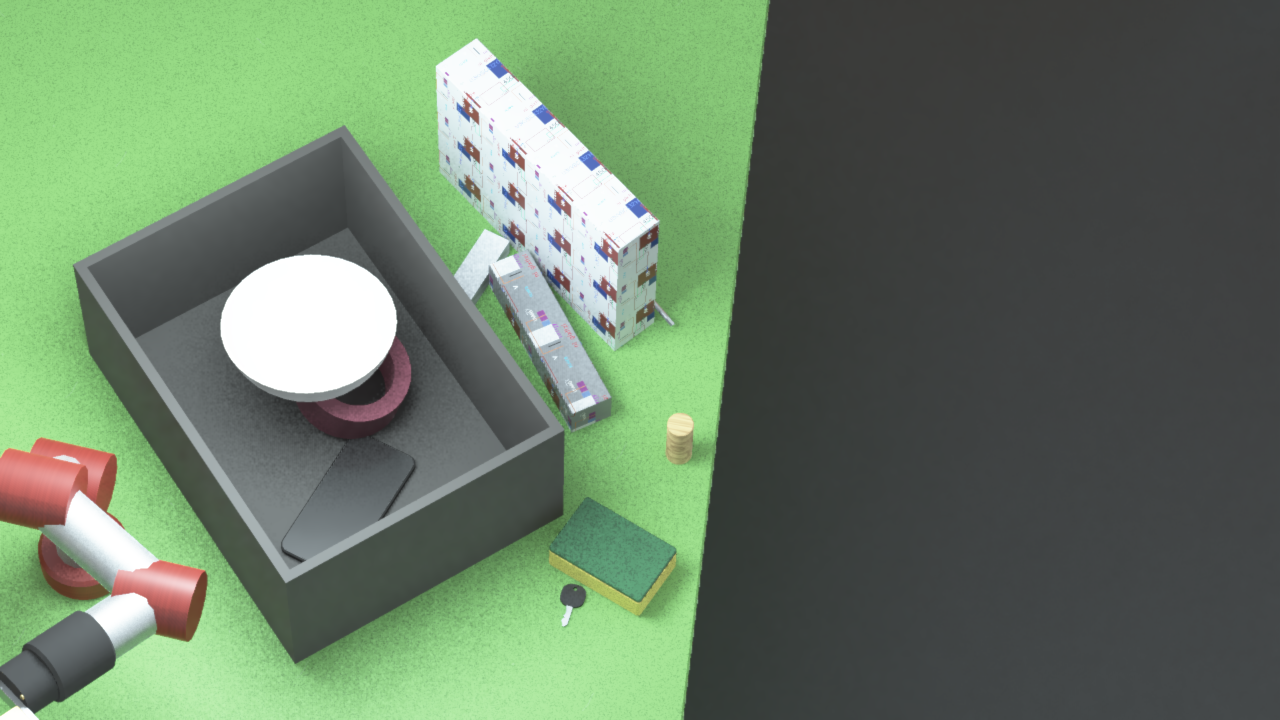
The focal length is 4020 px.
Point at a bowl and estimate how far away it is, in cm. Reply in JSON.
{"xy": [308, 327], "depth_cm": 388.7}
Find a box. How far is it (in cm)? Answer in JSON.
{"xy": [547, 194], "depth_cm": 387.9}
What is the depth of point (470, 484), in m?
3.717
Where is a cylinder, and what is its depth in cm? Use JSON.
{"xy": [679, 438], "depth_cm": 387.4}
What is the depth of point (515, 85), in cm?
390.7
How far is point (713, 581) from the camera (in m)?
4.558
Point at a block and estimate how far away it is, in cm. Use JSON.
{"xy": [480, 263], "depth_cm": 400.4}
